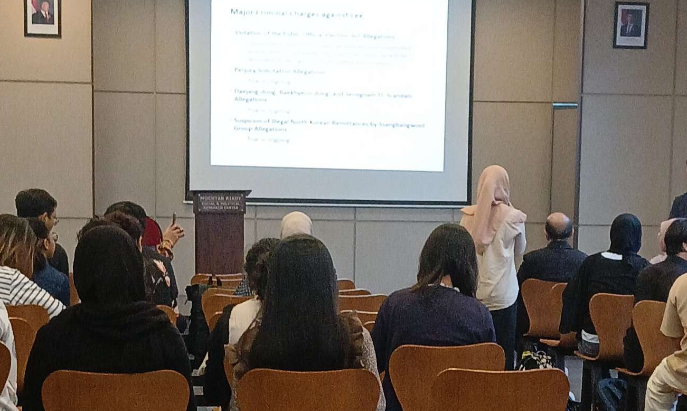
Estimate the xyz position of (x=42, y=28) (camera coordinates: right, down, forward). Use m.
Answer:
(-2.87, -1.69, 9.40)

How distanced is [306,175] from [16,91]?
119 inches

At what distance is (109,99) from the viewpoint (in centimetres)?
1040

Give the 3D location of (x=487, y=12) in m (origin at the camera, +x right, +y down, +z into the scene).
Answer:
(1.59, -2.12, 10.73)

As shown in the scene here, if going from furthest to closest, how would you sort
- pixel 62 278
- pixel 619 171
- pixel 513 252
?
pixel 619 171 > pixel 513 252 > pixel 62 278

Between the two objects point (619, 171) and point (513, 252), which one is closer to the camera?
point (513, 252)

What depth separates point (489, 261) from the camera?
19.3 ft

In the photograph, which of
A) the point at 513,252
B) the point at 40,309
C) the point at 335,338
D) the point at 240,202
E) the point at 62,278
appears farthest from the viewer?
the point at 240,202

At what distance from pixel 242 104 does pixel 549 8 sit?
357 cm

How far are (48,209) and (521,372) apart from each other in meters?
4.07

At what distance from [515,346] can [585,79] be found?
172 inches

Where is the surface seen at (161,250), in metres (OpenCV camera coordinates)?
(-1.17, 0.28, 6.37)

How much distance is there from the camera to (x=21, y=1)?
937cm

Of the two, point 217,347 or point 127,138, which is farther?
point 127,138

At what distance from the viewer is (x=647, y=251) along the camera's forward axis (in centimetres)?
1044

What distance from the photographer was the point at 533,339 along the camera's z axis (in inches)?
248

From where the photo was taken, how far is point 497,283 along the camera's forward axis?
230 inches

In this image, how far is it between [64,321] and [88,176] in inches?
277

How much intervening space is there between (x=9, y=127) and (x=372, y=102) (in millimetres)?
3647

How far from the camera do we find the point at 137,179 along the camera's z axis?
1050cm

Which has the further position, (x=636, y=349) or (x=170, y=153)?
(x=170, y=153)

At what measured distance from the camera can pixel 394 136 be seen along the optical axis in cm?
1053

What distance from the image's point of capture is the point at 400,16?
34.2 ft
